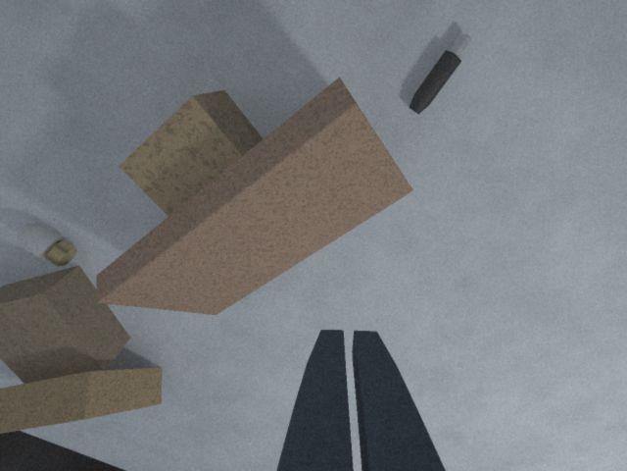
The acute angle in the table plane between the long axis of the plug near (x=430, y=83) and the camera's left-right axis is 58 deg.
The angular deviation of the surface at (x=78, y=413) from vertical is 43 deg.
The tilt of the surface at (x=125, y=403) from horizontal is 90 deg.
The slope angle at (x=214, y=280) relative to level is 40 deg.
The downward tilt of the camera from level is 63 deg.
